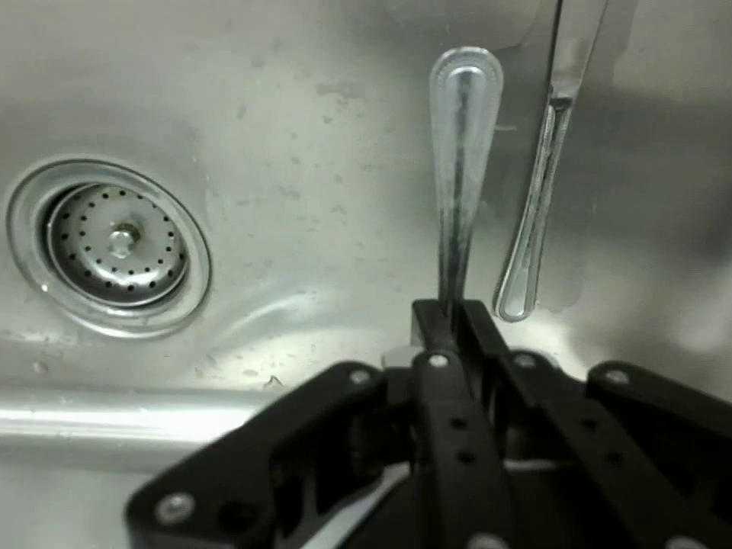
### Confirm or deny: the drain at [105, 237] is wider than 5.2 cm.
yes

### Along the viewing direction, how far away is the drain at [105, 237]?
0.327 m

